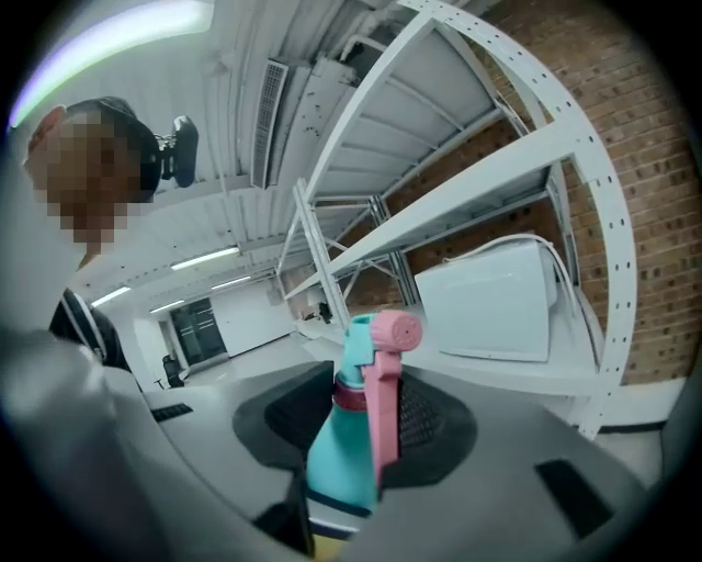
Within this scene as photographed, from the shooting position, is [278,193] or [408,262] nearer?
[408,262]

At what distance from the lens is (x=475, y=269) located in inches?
11.89

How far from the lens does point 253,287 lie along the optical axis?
5778 mm

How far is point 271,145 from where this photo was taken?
1.092 meters

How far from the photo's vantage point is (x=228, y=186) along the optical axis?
1.422 meters

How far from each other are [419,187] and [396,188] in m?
0.160

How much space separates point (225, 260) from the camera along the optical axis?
353.8 centimetres

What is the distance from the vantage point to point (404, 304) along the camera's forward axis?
4.172 ft

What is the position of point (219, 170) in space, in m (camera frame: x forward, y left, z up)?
(1.084, 1.222, 1.002)

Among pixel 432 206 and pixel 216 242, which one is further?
pixel 216 242

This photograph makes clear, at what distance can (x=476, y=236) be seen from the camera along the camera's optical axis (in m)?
0.773

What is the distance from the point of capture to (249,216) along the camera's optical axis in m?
2.385

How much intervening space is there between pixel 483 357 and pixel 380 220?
3.679ft

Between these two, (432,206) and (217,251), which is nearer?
(432,206)

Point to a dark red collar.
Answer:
[348, 397]

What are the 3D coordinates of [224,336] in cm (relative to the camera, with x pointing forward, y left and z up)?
(488.2, 468.9, -199.2)

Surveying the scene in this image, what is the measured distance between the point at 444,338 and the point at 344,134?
740 millimetres

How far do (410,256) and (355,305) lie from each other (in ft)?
3.585
